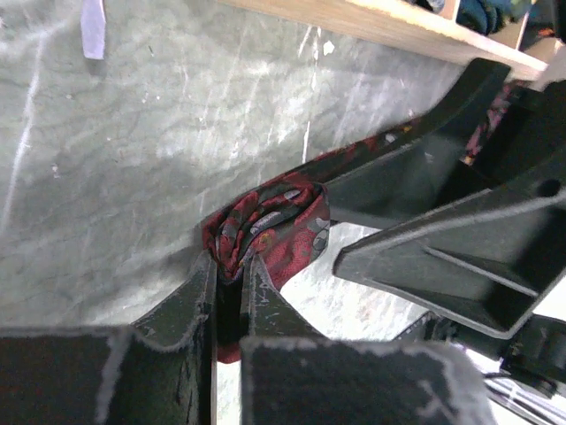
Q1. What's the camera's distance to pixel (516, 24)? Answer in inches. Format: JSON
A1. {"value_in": 9.7}

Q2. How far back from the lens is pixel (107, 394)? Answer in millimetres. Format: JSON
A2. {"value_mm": 29}

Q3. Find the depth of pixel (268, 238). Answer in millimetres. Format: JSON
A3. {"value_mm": 148}

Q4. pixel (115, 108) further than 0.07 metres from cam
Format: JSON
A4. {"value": true}

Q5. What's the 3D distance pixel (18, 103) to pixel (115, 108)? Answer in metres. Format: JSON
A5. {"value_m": 0.029}

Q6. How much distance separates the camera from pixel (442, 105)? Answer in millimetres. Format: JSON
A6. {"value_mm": 205}

